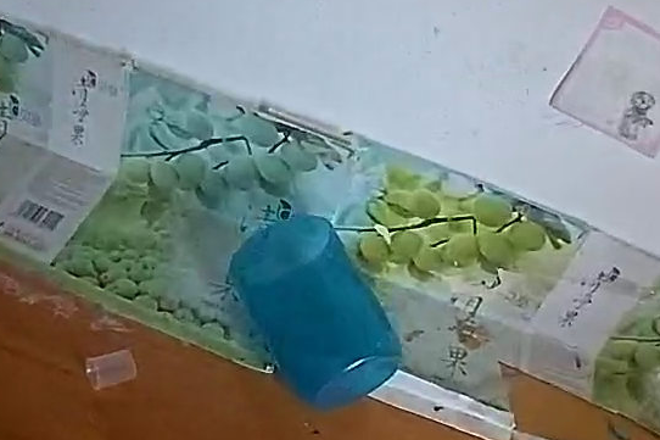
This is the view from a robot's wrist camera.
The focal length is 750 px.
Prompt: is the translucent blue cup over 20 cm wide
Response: no

